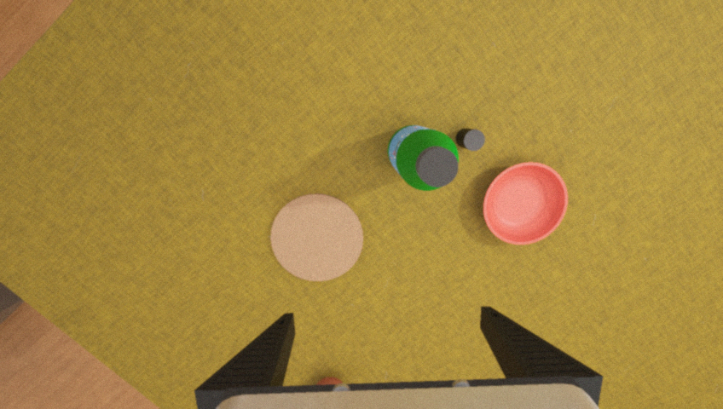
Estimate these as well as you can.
Looking down the gripper's axis, the fingertips are behind the bowl at [525, 203] by 258 mm.
Viewed through the wrist-mounted camera, the cap at [470, 139] is displaced vertically from the gripper's boresight by 54 mm up.
Measured sideways from the fingers, the position of the bottle at [424, 157] is 37 mm to the right.
The TCP must translate sideways to align with the coaster at [316, 237], by 58 mm to the left.
